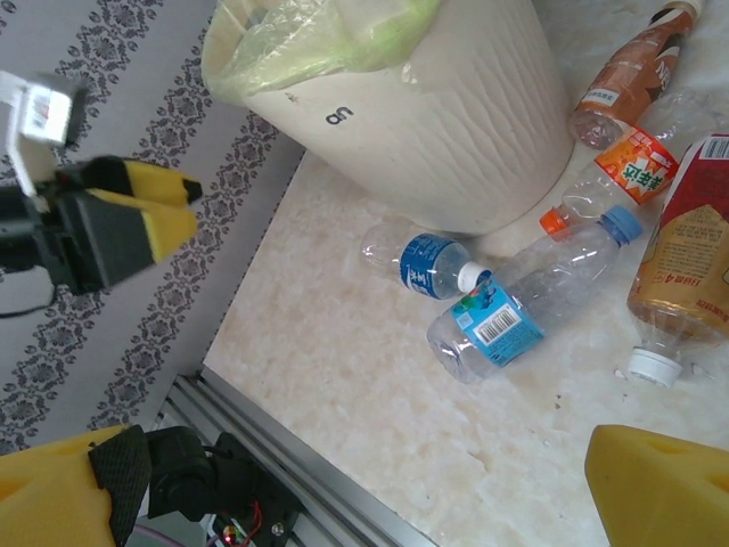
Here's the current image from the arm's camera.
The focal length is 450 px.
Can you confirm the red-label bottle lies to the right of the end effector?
Yes.

